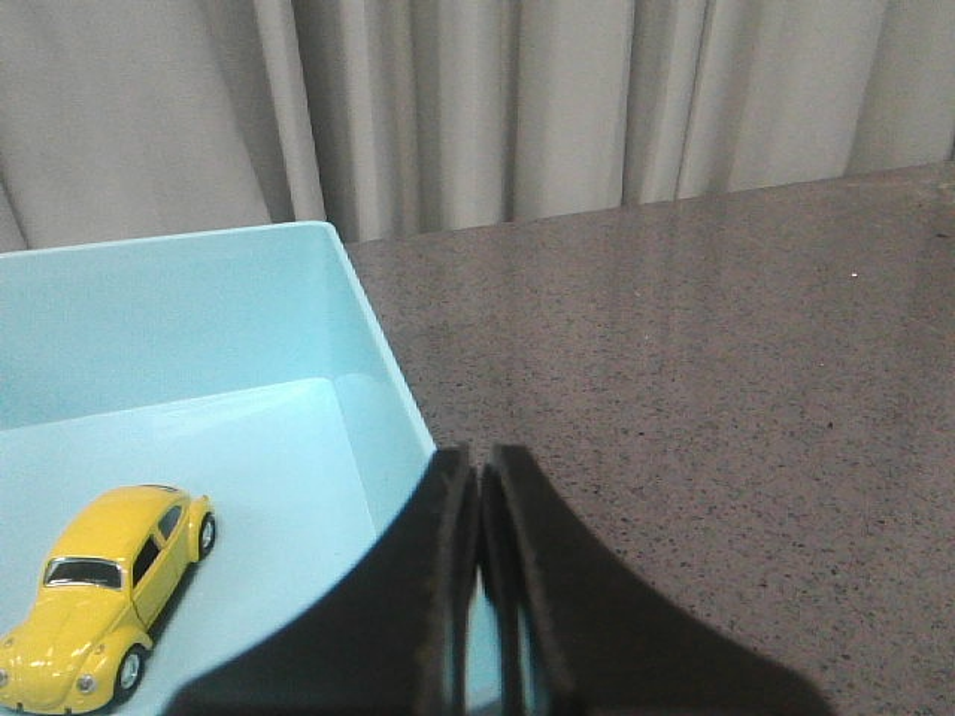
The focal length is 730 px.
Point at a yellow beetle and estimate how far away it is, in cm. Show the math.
Position in the image: (117, 563)
Edge pixels: (44, 568), (151, 625)
Apparent span = sqrt((151 - 44)**2 + (625 - 568)**2) = 121 px
Actual span ~ 4.4 cm
Distance = focal length * actual span / apparent span = 730 * 4.4 / 121 = 26.5 cm
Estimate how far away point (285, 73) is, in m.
0.59
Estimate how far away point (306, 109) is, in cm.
61.8
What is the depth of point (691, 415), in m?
0.42
